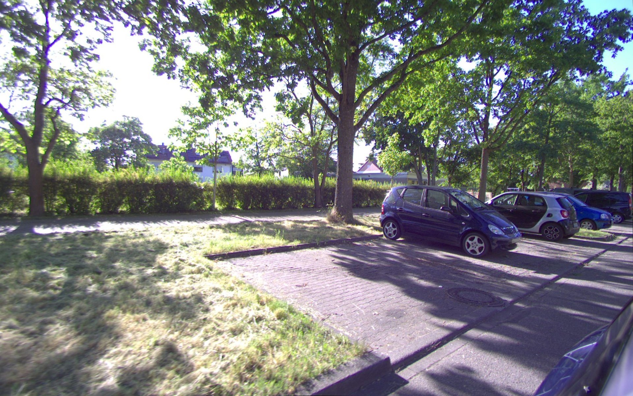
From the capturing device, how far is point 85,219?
38.4ft

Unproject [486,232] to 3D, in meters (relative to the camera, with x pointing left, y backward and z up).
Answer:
(-4.05, -7.61, -0.85)

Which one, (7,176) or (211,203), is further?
(211,203)

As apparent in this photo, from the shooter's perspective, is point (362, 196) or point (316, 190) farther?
point (362, 196)

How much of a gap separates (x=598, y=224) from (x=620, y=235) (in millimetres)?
1221

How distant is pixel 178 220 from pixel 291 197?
8.57 metres

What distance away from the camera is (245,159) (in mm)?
57552

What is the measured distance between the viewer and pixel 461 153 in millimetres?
34224

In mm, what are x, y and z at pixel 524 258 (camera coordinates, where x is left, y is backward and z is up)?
(-4973, -7686, -1443)

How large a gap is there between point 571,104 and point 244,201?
24.7m

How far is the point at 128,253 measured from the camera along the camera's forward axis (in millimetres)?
6144

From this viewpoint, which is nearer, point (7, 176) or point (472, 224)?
point (472, 224)

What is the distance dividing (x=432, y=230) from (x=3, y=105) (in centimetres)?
1535

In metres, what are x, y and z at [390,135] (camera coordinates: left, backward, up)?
(-7.00, -29.15, 5.02)

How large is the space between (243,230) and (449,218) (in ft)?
19.2

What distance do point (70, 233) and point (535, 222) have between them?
14.0 metres

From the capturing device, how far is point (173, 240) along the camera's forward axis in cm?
767

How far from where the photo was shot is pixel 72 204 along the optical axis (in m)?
12.9

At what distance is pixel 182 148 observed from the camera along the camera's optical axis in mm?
16999

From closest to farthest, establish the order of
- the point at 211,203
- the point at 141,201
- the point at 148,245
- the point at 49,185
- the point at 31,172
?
the point at 148,245 → the point at 31,172 → the point at 49,185 → the point at 141,201 → the point at 211,203

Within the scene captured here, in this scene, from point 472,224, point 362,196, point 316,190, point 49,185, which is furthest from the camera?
point 362,196

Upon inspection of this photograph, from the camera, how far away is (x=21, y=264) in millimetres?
4923

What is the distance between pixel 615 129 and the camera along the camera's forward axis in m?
28.7
